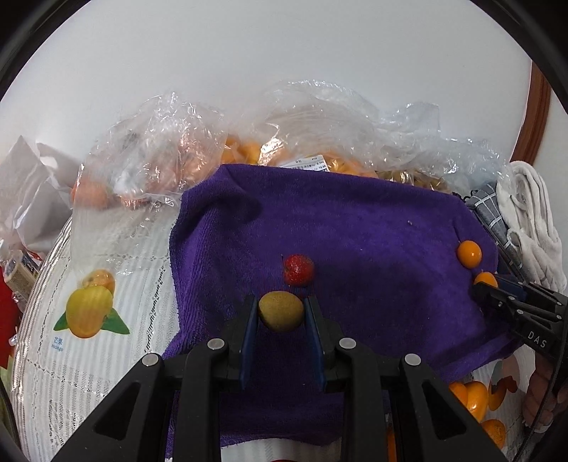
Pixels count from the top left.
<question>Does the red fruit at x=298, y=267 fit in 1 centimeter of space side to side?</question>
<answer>No.</answer>
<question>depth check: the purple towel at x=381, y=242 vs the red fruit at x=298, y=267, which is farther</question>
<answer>The purple towel.</answer>
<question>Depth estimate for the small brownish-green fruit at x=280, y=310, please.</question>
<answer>10.8 centimeters.</answer>
